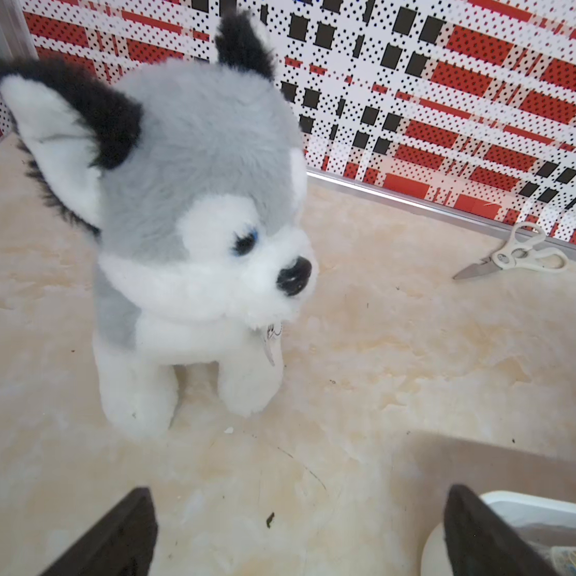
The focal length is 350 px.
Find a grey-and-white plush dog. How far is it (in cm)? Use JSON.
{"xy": [170, 156], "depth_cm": 12.1}
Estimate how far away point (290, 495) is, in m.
0.26
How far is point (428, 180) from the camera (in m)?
0.52
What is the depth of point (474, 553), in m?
0.08
